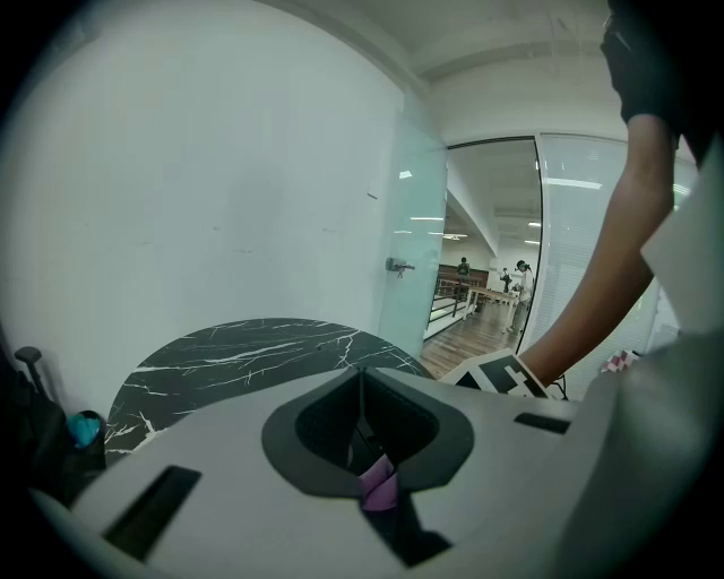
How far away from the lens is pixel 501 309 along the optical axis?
179.83 inches

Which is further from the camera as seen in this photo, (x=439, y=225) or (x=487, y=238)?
(x=487, y=238)

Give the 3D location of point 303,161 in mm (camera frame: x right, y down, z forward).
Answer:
(-264, -591, 671)

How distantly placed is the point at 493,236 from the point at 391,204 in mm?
4452

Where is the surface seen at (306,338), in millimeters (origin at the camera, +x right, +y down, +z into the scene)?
(-193, 184, 579)

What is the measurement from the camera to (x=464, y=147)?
4.333 feet

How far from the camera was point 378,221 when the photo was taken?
1.043 m

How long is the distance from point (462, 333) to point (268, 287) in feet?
11.456

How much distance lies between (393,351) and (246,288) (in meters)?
0.626

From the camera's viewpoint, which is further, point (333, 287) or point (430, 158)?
point (430, 158)

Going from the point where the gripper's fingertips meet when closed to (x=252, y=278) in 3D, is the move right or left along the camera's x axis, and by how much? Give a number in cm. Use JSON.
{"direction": "left", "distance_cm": 45.2}

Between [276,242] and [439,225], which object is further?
[439,225]

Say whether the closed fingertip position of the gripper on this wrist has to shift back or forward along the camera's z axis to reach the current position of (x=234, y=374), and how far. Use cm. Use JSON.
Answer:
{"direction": "forward", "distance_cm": 22.0}

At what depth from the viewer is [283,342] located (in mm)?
529

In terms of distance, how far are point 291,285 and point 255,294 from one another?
167mm

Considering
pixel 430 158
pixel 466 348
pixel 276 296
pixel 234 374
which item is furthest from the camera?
pixel 466 348

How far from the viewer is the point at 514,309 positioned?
3357mm

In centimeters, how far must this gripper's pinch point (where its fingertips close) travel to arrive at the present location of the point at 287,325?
63.7

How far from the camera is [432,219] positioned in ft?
4.808

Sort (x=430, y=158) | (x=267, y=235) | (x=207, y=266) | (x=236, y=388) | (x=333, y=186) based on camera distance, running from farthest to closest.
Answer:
1. (x=430, y=158)
2. (x=333, y=186)
3. (x=267, y=235)
4. (x=207, y=266)
5. (x=236, y=388)

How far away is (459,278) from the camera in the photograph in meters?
4.077

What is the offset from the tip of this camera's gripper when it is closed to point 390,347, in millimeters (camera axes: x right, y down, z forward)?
(103, 168, 488)

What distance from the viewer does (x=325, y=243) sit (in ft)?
2.756

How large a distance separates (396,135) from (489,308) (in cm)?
594.0

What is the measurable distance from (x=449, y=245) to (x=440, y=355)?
3.468 meters

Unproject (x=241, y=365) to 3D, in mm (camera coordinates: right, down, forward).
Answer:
(-307, 204, 367)

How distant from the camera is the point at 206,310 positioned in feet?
1.718
